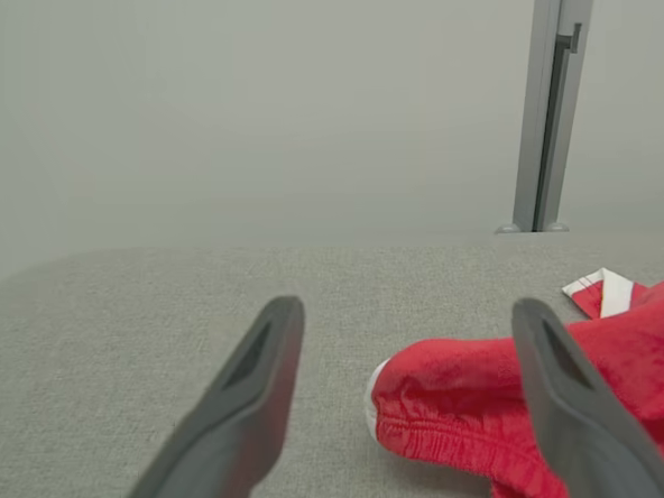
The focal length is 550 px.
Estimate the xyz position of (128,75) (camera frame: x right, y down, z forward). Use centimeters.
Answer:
(-24.1, -20.8, 71.4)

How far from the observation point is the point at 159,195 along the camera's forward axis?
784 mm

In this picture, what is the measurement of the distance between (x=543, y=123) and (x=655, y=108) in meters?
0.14

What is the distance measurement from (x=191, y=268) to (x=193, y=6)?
1.210 feet

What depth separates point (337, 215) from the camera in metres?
0.77

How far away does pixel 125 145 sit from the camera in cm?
75.6

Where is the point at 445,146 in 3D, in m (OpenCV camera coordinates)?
(0.147, -0.133, 0.702)

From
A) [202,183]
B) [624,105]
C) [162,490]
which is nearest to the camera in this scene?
[162,490]

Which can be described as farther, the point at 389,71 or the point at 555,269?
the point at 389,71

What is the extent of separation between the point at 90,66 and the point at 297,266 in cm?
45.1

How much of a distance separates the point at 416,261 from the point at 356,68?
346 millimetres

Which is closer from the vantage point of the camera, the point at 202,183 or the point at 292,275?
the point at 292,275

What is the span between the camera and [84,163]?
77.5 centimetres

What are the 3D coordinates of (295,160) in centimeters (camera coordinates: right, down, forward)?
(-4.5, -11.4, 73.8)

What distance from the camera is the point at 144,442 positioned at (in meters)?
0.28

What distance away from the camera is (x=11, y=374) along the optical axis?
344 mm

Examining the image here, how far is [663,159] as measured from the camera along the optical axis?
0.67 metres

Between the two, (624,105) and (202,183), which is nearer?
(624,105)

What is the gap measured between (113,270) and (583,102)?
0.56 m

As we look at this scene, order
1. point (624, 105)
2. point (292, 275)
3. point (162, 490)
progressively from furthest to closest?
point (624, 105)
point (292, 275)
point (162, 490)

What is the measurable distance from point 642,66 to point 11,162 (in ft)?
2.66

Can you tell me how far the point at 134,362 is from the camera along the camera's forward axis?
33.5 centimetres

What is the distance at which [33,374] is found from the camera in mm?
340
